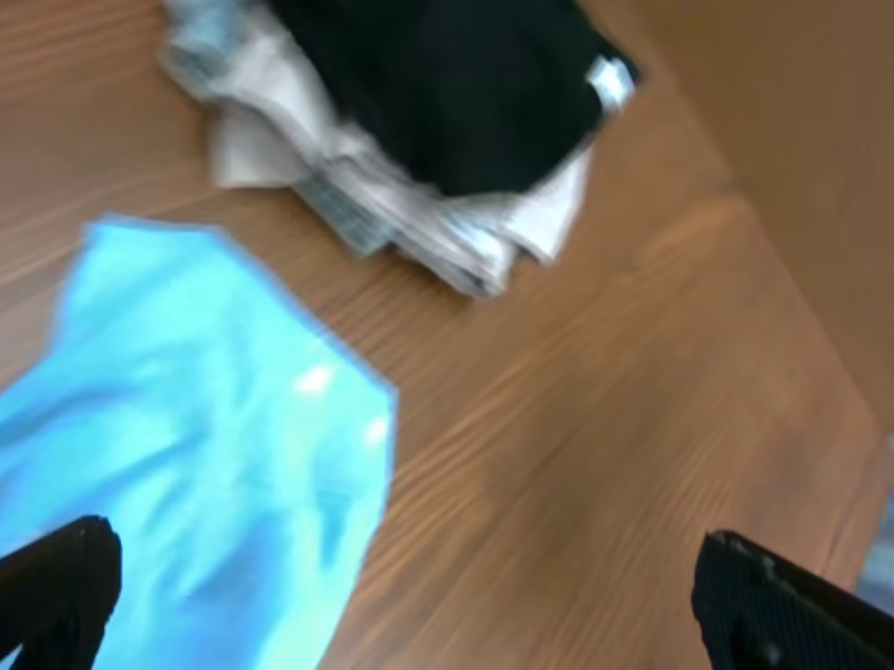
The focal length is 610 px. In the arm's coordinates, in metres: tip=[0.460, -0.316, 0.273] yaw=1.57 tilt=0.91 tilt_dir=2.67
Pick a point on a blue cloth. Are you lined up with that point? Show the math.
Blue cloth: pixel (192, 425)
Going straight down, the gripper lands at: (149, 537)
Error right in the picture ≈ 0.015 m
Error up in the picture ≈ 0.062 m
Picture right, in the arm's axes = (cos(yaw), sin(yaw)) = (cos(1.57), sin(1.57)) = (0.001, 1.000)
Picture up, in the arm's axes = (-sin(yaw), cos(yaw)) = (-1.000, 0.001)
Move = error right × picture right + error up × picture up = 0.015 × (0.001, 1.000) + 0.062 × (-1.000, 0.001) = (-0.062, 0.015) m
New position = tip + move = (0.460, -0.316) + (-0.062, 0.015) = (0.398, -0.301) m
Length of the move = √((-0.062)² + 0.015²) = 0.064 m
Lined up (within 0.02 m)? 0.064 ≥ 0.02, so no
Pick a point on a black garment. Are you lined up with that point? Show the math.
Black garment: pixel (453, 73)
Going straight down, the gripper lands at: (149, 537)
Error right in the picture ≈ 0.105 m
Error up in the picture ≈ 0.248 m
Picture right, in the arm's axes = (cos(yaw), sin(yaw)) = (cos(1.57), sin(1.57)) = (0.001, 1.000)
Picture up, in the arm's axes = (-sin(yaw), cos(yaw)) = (-1.000, 0.001)
Move = error right × picture right + error up × picture up = 0.105 × (0.001, 1.000) + 0.248 × (-1.000, 0.001) = (-0.248, 0.105) m
New position = tip + move = (0.460, -0.316) + (-0.248, 0.105) = (0.212, -0.211) m
Length of the move = √((-0.248)² + 0.105²) = 0.269 m
Lined up (within 0.02 m)? 0.269 ≥ 0.02, so no
